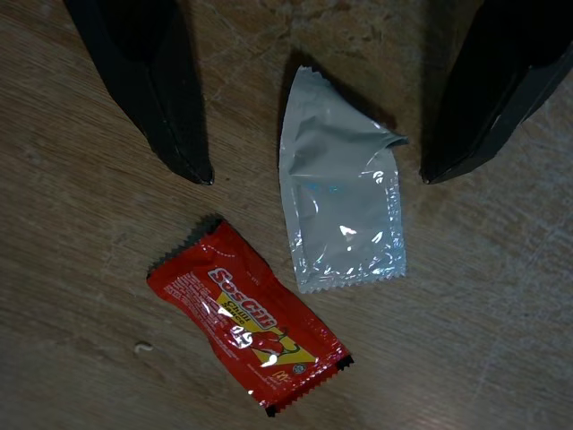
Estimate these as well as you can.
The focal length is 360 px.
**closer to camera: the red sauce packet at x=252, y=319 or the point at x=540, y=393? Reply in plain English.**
The nearer one is the red sauce packet at x=252, y=319.

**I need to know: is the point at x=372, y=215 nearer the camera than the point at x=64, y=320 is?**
yes

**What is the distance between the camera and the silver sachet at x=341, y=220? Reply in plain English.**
Its depth is about 10.8 cm.

